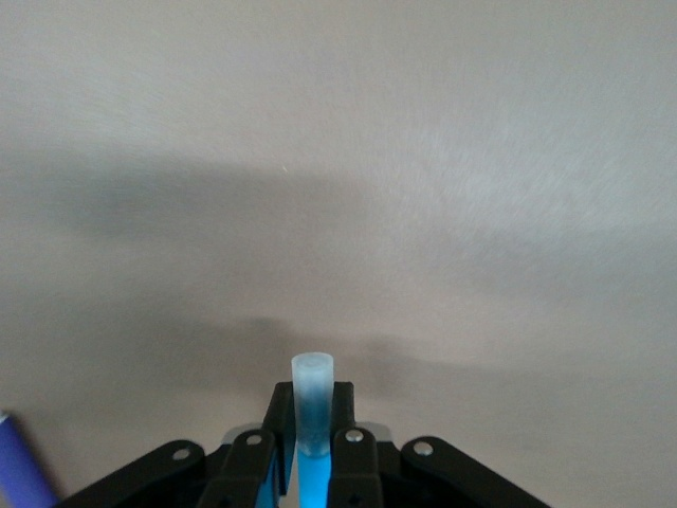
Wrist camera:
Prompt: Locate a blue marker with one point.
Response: (312,397)

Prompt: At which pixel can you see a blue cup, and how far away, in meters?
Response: Not in this picture

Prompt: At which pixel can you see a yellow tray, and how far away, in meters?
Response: Not in view

